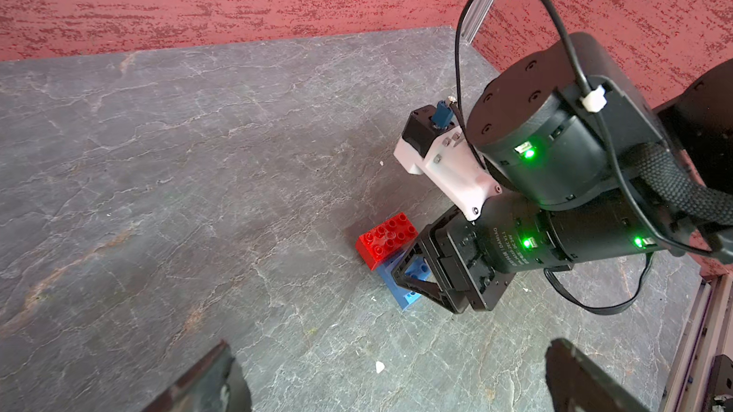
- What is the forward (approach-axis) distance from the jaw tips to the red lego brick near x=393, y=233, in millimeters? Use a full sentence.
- The fingertips would draw level with the red lego brick near x=393, y=233 after a forward move of 218 mm.
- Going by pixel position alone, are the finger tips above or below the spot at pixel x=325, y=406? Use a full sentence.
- The finger tips appear above the spot at pixel x=325, y=406 in the picture.
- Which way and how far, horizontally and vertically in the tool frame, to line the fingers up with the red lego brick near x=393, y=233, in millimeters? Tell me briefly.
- Move 2 mm right and 117 mm down.
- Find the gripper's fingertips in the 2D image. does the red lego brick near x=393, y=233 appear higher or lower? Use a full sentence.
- In the 2D image, the red lego brick near x=393, y=233 appears higher than the gripper's fingertips.
